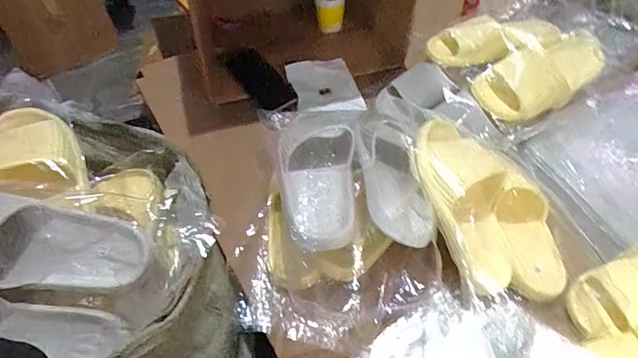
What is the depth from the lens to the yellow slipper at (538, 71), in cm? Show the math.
Edges: (478, 103), (603, 53)
Physical size across the view ≈ 23.2 cm
Size in the image = √((603 - 478)² + (103 - 53)²) = 135 px
Focal length ≈ 450 px
Depth = focal length · physical size / size in the image = 450 · 23.2 / 135 = 77.3 cm
